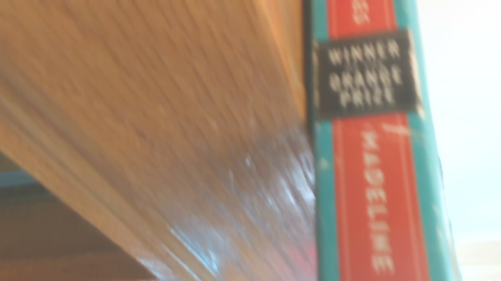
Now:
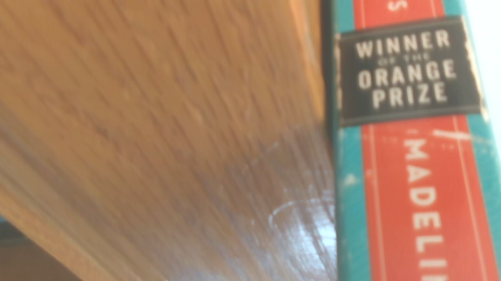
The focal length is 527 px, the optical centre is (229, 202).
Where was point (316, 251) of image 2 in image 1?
[304, 219]
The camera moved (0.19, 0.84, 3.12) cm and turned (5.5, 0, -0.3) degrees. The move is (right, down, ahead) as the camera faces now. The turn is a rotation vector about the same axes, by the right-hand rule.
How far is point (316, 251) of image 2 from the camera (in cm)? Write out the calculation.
Same point in image 1: (304, 219)
Lens distortion: small
Without the rotation = (304, 219) rotated by (-5.5, 0, 0.3) degrees = (304, 270)
Parallax in y = 270 - 251 = 19 px
Pixels from centre = 270 - 202 = 68 px
Depth = (focal length * move down - pixels from centre * move ahead) / parallax = (527 * 0.84 - 68 * 3.12) / 19 = (442.68 - 212.16) / 19 = 230.52 / 19 = 12.1 cm
